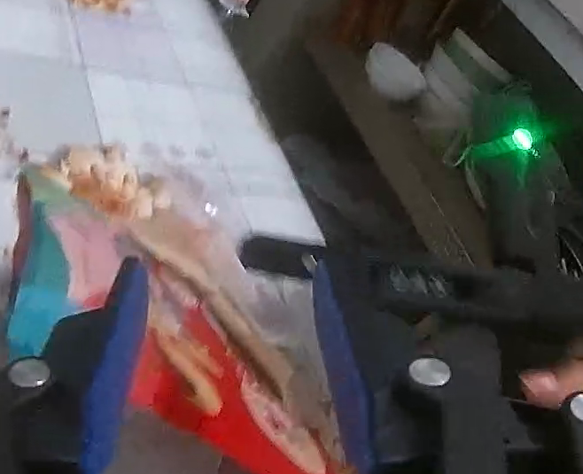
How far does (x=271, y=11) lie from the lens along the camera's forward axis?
1.077 m

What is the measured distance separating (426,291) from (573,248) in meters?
0.701

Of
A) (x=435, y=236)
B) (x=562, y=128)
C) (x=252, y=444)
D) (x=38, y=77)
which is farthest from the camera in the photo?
(x=562, y=128)

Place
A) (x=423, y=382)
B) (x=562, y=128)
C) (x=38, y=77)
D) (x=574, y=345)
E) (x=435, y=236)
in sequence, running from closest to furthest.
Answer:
(x=423, y=382) → (x=574, y=345) → (x=38, y=77) → (x=435, y=236) → (x=562, y=128)

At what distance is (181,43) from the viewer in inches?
19.59

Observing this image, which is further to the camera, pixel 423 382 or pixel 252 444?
pixel 252 444

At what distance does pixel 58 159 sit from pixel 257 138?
0.634 feet

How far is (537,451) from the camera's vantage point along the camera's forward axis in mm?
76

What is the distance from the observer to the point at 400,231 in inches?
51.94

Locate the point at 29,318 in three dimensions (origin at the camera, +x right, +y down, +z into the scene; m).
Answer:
(-0.066, 0.023, 0.128)

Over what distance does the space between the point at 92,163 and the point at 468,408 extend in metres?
0.321

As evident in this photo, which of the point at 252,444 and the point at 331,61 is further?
the point at 331,61

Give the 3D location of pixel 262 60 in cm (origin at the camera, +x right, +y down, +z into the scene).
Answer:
(-5.8, -37.2, 110.8)

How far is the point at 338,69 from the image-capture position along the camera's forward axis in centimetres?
99.9

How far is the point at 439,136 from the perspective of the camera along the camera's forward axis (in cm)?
94.4

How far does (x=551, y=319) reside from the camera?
0.674ft

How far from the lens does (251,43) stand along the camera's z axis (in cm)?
113.0

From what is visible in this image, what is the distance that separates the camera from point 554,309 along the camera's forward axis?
206 mm

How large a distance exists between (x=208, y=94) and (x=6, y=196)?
23.0 centimetres

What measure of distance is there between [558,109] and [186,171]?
36.30 inches

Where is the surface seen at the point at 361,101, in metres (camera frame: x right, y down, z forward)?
(0.131, -0.243, 0.964)

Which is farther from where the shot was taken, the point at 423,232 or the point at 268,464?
the point at 423,232

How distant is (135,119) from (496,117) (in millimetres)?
273
